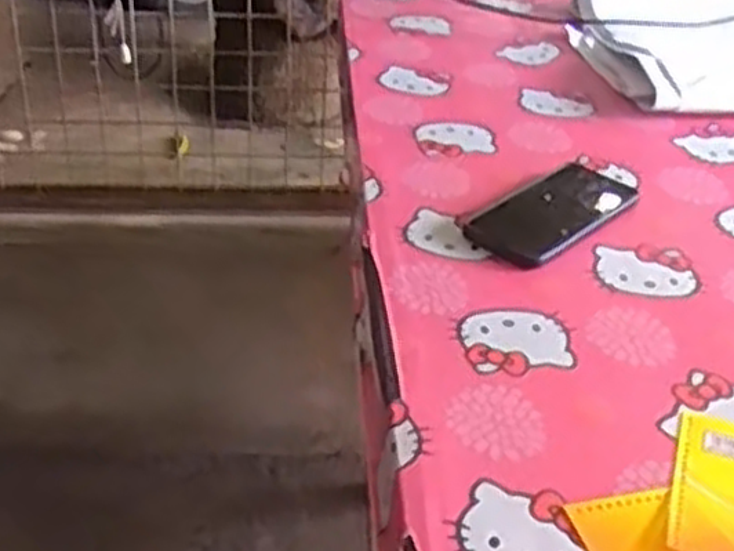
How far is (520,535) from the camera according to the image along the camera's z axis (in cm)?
55.6

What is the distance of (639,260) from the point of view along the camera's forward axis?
0.80 metres

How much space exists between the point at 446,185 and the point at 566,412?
295 mm

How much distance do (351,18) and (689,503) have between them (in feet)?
2.64

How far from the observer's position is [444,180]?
88.7cm

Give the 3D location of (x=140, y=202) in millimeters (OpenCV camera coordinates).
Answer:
(-355, -115, 1523)

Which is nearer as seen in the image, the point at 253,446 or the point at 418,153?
the point at 418,153

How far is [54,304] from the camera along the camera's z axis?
5.178ft

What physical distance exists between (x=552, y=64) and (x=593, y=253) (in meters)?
0.41

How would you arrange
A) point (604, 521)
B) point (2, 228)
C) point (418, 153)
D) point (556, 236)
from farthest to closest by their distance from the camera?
point (2, 228)
point (418, 153)
point (556, 236)
point (604, 521)

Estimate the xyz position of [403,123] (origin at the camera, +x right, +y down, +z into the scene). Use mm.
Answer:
(36, -150, 976)

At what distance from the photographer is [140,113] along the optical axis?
1497 mm

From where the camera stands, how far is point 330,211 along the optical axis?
158.1 cm

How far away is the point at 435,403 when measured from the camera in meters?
0.64

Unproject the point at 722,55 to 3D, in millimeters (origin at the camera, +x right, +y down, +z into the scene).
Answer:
(380, -235, 1081)

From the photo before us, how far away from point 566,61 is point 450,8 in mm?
222

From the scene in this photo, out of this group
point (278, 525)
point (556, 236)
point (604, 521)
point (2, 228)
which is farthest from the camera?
point (278, 525)

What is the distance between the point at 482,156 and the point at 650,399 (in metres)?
0.34

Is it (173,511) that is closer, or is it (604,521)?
(604,521)

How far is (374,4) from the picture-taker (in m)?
1.28

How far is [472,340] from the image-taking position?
2.294 feet

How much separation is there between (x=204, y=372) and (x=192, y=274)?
0.19 metres
